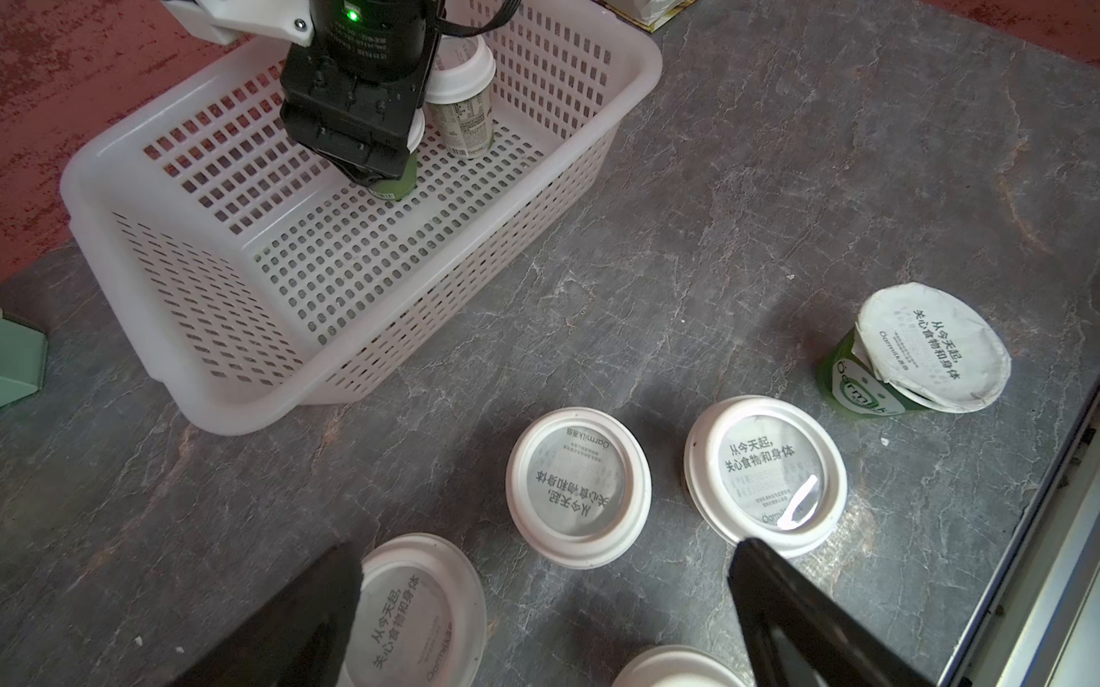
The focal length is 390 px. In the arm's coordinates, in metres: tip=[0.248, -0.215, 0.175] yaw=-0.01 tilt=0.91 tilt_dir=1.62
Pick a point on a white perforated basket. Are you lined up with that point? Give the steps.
White perforated basket: pixel (251, 411)
Going straight down, the gripper lands at: (560, 548)
Gap right in the picture ≈ -0.144 m
Gap up in the picture ≈ 0.055 m
Picture right, in the arm's axes = (cos(yaw), sin(yaw)) = (cos(-0.01), sin(-0.01)) = (1.000, -0.010)
Picture up, in the arm's axes = (-sin(yaw), cos(yaw)) = (0.010, 1.000)
Move = gap right × picture right + gap up × picture up = -0.144 × (1.000, -0.010) + 0.055 × (0.010, 1.000) = (-0.143, 0.056) m
Goal = tip + move = (0.248, -0.215) + (-0.143, 0.056) = (0.105, -0.159) m
Distance to move = √((-0.143)² + 0.056²) = 0.154 m
Lined up (within 0.02 m)? 0.154 ≥ 0.02, so no
